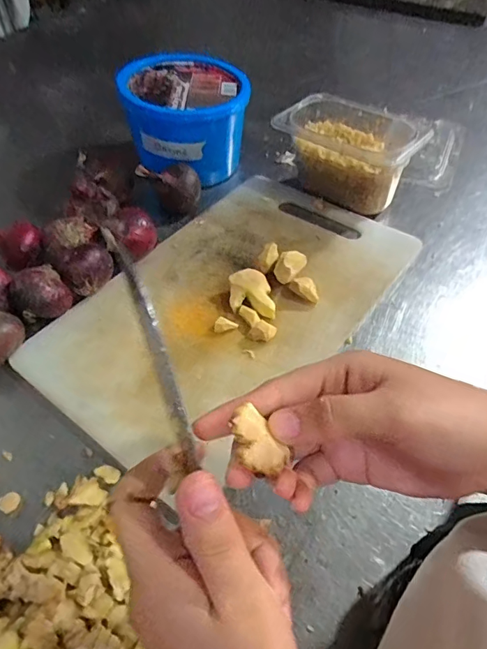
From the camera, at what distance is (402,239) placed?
0.56m

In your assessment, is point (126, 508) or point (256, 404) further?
point (256, 404)

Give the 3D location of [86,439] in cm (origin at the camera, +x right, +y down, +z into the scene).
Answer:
(-13.6, 9.9, 40.9)

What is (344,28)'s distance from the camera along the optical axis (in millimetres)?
1224

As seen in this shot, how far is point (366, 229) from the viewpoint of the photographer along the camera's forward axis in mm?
576

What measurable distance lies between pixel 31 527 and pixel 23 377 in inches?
5.84

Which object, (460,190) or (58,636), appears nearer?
(58,636)

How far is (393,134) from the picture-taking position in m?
0.57

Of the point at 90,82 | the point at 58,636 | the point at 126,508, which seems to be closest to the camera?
the point at 126,508

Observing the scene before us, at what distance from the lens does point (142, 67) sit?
0.63 metres

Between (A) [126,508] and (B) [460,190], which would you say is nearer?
(A) [126,508]

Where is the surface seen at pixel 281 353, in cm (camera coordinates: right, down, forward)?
(3.7, 2.8, 45.8)

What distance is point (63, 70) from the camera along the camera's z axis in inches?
68.76

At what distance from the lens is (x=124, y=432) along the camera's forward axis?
0.41m

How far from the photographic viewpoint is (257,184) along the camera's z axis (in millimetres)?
656

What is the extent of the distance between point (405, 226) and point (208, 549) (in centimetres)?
50.6

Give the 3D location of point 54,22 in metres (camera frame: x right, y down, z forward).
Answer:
(-0.717, -1.142, 1.793)

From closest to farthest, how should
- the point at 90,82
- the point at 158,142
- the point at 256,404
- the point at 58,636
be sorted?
1. the point at 256,404
2. the point at 58,636
3. the point at 158,142
4. the point at 90,82

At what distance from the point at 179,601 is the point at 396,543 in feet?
0.79

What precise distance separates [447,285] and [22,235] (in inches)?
18.53

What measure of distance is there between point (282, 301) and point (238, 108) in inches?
10.81

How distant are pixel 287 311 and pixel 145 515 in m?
0.32

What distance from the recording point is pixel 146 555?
0.601 feet
